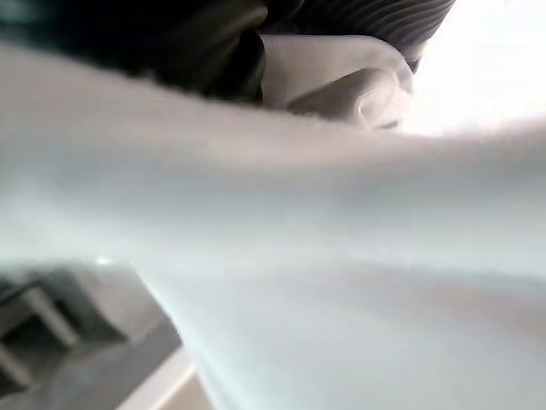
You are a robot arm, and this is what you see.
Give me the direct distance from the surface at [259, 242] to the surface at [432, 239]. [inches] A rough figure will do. 1 in
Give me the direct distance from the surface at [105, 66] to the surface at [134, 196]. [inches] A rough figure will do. 1 in
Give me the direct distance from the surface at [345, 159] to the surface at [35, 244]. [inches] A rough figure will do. 2 in
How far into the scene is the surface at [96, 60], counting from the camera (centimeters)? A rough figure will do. 5 cm
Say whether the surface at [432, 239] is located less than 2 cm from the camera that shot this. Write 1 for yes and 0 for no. 0
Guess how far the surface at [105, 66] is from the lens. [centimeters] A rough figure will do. 5 cm
